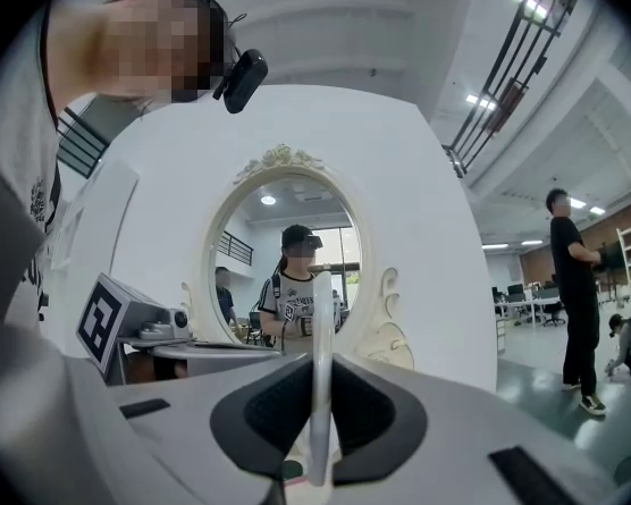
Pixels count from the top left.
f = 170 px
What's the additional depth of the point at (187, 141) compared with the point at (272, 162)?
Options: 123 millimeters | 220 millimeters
220 millimeters
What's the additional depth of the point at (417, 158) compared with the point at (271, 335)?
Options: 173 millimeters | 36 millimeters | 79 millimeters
79 millimeters
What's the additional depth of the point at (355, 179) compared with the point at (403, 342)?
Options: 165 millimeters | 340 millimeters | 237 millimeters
165 millimeters
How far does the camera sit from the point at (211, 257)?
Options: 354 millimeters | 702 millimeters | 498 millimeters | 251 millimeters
498 millimeters
